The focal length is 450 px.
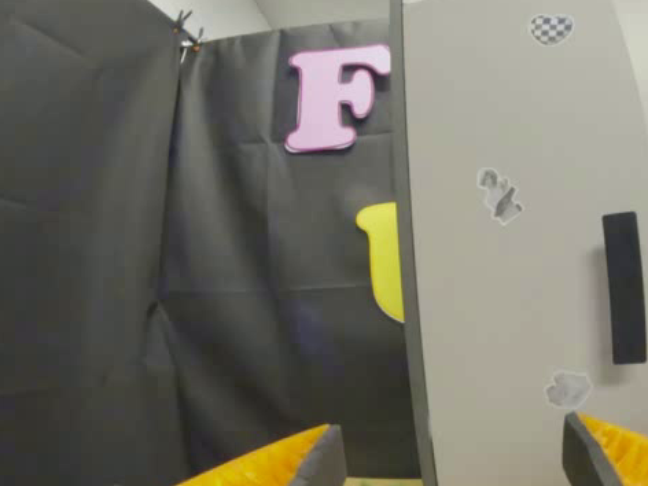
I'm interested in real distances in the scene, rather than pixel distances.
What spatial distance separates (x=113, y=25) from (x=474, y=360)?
3.933ft

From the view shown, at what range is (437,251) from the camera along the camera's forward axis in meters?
0.491

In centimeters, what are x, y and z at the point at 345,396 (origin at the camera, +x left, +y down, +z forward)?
(-3.2, 41.9, 100.9)

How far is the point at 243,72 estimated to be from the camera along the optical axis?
114.5 centimetres

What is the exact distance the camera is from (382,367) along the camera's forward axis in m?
0.995

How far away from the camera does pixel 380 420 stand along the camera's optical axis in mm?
985

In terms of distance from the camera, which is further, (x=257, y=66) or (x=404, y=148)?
(x=257, y=66)

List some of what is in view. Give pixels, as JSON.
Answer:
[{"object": "shoe cabinet", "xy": [591, 256]}]

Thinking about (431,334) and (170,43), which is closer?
(431,334)

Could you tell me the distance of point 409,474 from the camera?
956mm

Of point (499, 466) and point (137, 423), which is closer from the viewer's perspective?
point (499, 466)

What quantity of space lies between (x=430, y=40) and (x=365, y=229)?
1.897 feet

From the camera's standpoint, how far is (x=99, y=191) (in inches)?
37.17

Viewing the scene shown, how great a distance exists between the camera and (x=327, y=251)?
1.046m

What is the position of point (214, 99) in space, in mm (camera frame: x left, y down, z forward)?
(327, -439, 1156)

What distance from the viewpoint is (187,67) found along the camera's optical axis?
3.869 ft

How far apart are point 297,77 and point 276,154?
247 millimetres

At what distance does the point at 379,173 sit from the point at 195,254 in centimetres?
52.6
